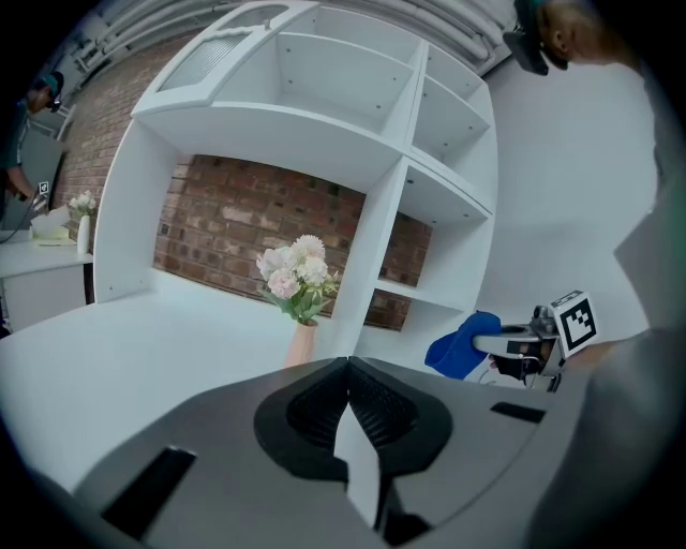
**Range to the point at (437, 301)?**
about 308mm

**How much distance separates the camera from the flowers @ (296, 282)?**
about 211mm

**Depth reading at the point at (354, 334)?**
about 289mm

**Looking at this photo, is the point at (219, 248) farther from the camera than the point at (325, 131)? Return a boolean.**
true

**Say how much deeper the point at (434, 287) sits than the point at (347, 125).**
about 256mm

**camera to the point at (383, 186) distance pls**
about 345mm

